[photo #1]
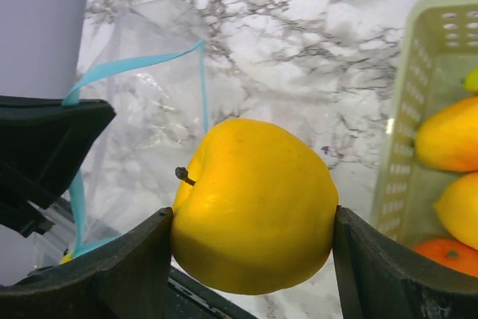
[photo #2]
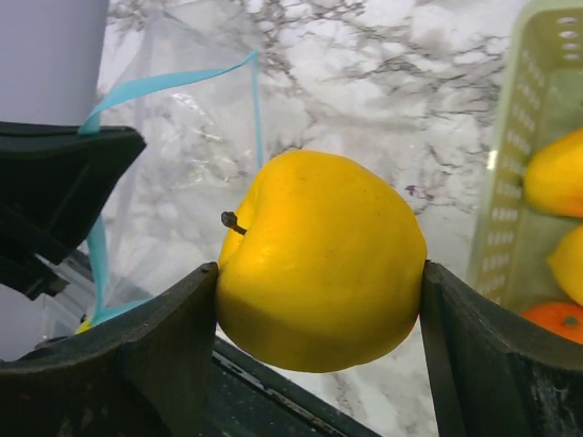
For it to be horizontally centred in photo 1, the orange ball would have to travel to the left.
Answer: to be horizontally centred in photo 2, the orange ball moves left.
